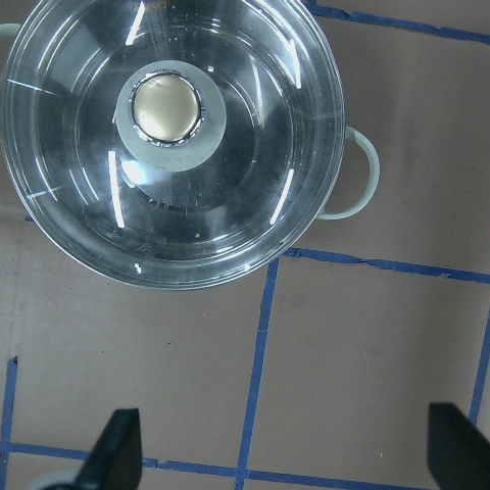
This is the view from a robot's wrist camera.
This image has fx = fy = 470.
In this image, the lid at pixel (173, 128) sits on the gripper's left.
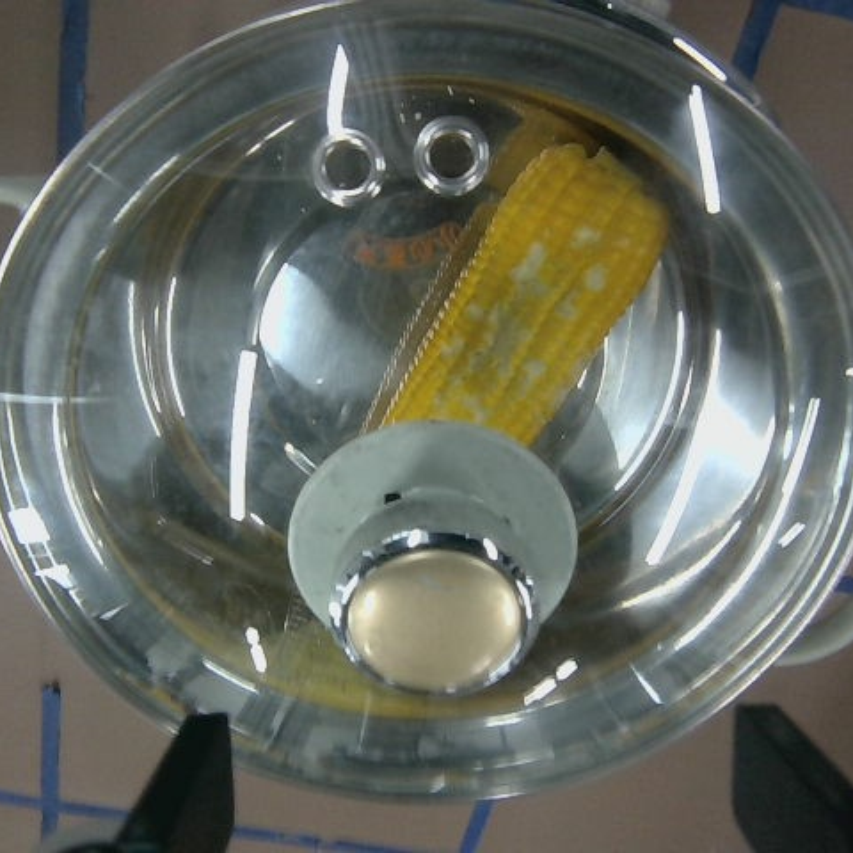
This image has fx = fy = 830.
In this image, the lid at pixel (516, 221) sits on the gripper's right.
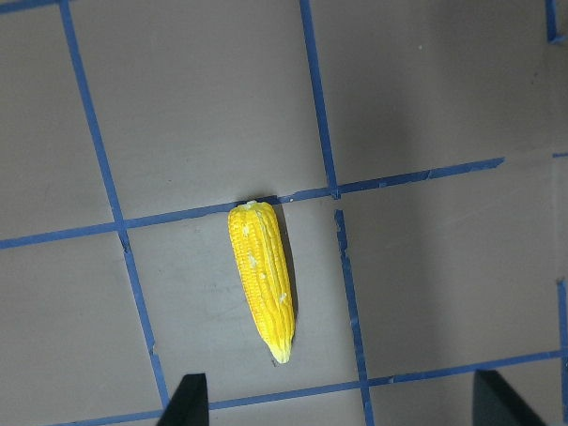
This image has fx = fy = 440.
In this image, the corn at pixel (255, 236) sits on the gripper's left.
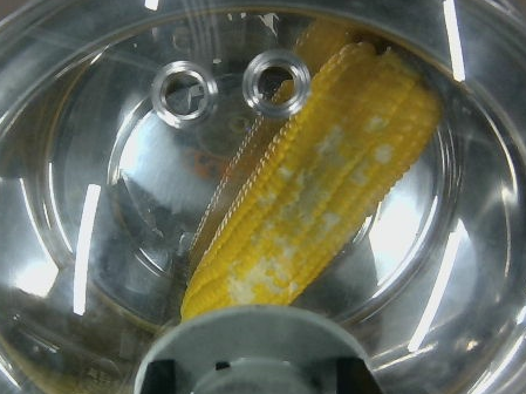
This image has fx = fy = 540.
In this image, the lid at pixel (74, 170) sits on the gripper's left.
